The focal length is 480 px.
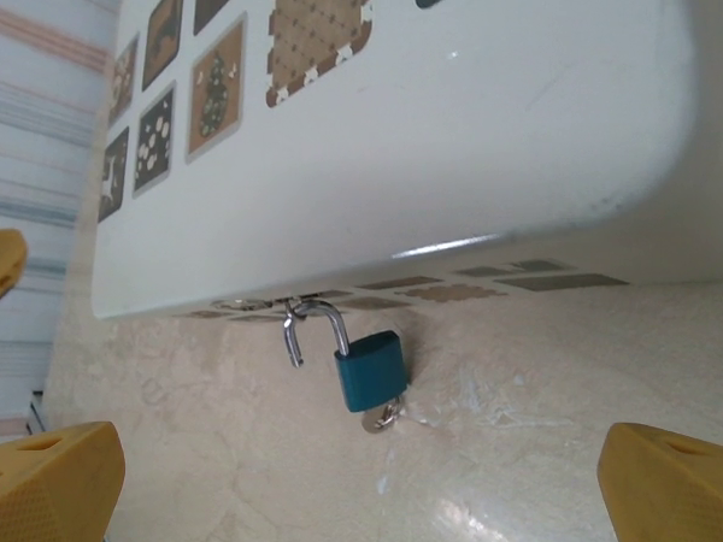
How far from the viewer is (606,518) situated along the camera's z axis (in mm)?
131

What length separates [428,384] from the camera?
0.181 meters

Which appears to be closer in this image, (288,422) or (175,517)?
(288,422)

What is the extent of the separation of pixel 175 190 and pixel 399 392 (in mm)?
110

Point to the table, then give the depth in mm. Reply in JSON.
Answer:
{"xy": [539, 410], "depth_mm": 149}

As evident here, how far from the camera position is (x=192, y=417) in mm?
311

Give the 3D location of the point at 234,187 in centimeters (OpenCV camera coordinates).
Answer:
(-3.6, -2.4, 13.5)

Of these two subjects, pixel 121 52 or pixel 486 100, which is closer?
pixel 486 100

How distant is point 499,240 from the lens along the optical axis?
0.075 m

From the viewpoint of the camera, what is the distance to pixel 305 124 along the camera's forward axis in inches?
4.47

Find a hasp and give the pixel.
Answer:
[252,305]

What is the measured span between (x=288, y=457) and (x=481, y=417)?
0.372ft

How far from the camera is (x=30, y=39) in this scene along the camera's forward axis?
605 mm

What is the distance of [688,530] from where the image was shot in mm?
71

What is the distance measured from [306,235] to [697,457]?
8.3cm

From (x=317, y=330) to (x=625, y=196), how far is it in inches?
7.17

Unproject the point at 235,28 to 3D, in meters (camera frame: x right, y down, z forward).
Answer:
(-0.039, -0.076, 0.147)

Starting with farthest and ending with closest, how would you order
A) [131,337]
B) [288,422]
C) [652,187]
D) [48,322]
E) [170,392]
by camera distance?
[48,322], [131,337], [170,392], [288,422], [652,187]

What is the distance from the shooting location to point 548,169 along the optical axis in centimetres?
6.9
